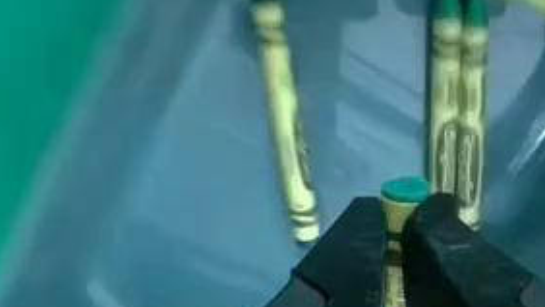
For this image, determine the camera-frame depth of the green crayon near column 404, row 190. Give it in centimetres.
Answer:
approx. 10.4 centimetres
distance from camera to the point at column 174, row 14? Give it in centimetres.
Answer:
approx. 17.9 centimetres
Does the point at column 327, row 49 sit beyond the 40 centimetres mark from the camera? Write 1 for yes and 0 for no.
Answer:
0
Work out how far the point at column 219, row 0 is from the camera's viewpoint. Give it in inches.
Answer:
approx. 7.0 inches
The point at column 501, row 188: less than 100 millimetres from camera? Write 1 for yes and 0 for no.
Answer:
0
